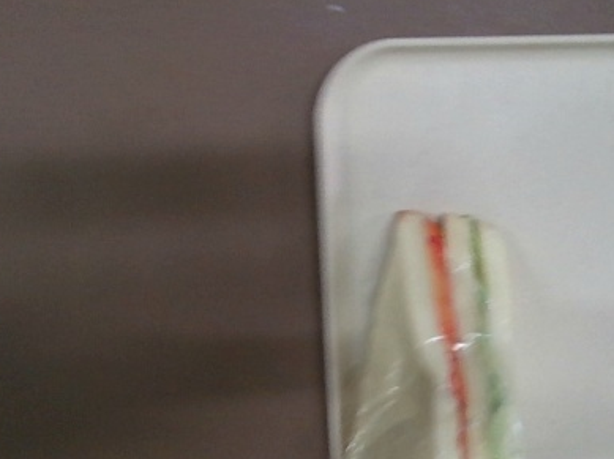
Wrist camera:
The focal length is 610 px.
In this photo, does the point at (x=199, y=55) lie less than 20 inches from the point the shot was taken from? (yes/no) Yes
I'm wondering how far the point at (x=51, y=221) is from the wrapped sandwich at (x=450, y=352). 7.9 inches
Taking depth into account, what's the distance between the point at (x=589, y=136) and the point at (x=265, y=253)? 6.3 inches
